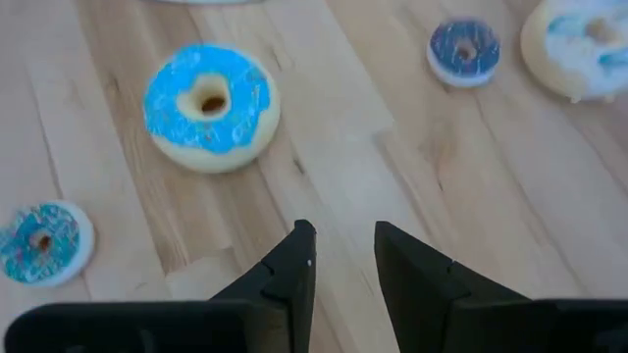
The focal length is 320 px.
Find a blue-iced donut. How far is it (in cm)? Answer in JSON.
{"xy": [212, 97], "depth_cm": 20.2}
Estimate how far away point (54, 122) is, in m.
0.21
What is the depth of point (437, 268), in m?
0.07
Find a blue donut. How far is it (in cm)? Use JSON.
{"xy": [217, 135], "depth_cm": 18.2}
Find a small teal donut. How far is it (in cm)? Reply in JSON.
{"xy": [40, 239], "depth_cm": 17.9}
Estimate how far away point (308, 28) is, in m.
0.23
